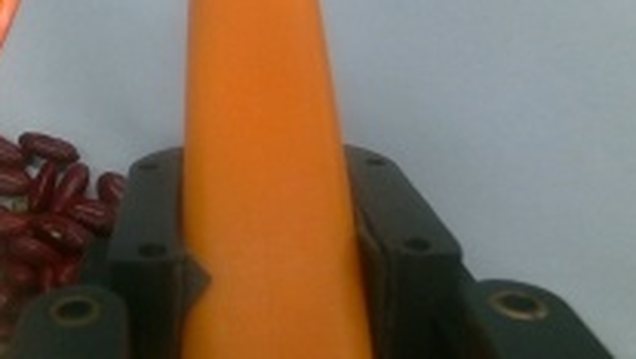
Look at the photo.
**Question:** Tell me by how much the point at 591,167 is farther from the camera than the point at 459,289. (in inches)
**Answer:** about 4.5 in

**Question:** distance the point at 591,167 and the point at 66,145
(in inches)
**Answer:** about 5.4 in

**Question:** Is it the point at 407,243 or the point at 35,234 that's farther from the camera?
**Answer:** the point at 35,234

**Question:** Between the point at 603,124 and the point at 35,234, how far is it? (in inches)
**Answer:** about 6.1 in

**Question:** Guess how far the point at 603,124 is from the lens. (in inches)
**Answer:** about 7.9 in

